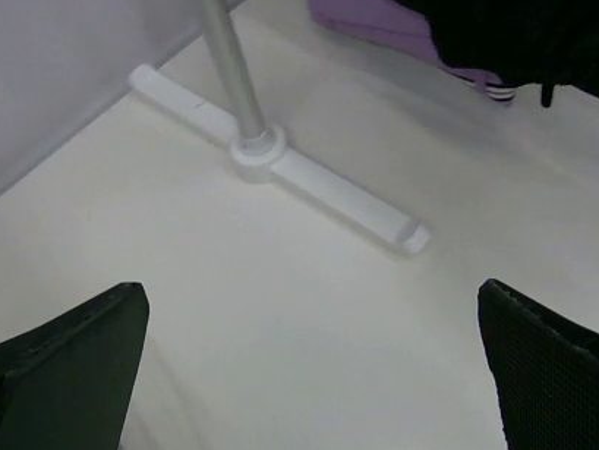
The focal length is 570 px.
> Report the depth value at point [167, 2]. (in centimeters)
63.5 cm
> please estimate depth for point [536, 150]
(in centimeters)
50.3 cm
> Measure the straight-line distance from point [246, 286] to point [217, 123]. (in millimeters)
172 mm
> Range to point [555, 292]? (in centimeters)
44.5 cm
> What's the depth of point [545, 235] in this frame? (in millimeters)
467 mm
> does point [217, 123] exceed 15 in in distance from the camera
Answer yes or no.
yes
